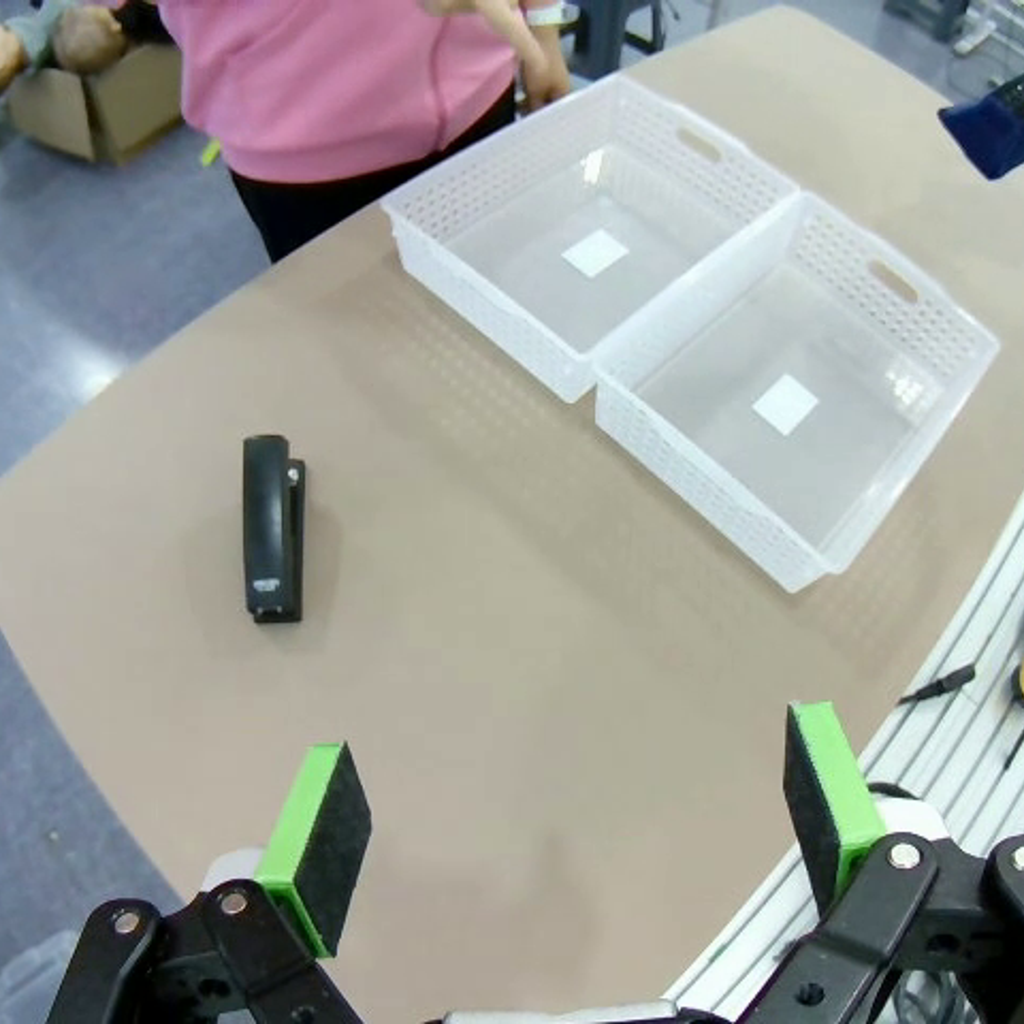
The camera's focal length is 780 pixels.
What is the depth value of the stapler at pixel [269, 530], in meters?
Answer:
0.470 meters.
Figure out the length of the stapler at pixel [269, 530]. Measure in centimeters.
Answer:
11.9 centimeters.
